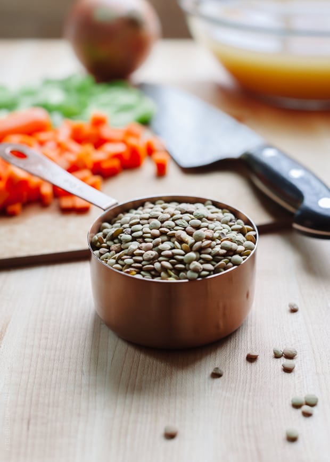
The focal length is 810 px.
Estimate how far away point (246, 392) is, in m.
0.368
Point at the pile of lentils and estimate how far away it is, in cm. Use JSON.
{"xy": [174, 241], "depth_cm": 39.3}
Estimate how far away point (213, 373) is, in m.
0.377
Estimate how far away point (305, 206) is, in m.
0.450
